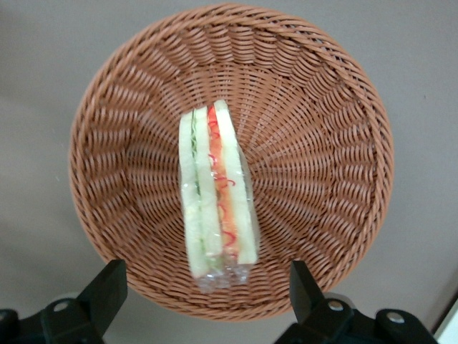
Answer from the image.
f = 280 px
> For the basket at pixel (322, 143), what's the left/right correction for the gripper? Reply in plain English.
To be in line with the basket at pixel (322, 143), the fingertips should slide 10.6cm to the right.
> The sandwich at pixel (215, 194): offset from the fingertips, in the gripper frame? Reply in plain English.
The fingertips will meet the sandwich at pixel (215, 194) after a gripper-frame move of 0.1cm to the right, 3.1cm up and 4.9cm forward.
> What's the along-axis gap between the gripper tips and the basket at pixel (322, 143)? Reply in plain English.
To be level with the basket at pixel (322, 143), the gripper must still advance 13.0cm.
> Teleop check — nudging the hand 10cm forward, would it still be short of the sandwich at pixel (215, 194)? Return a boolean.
False
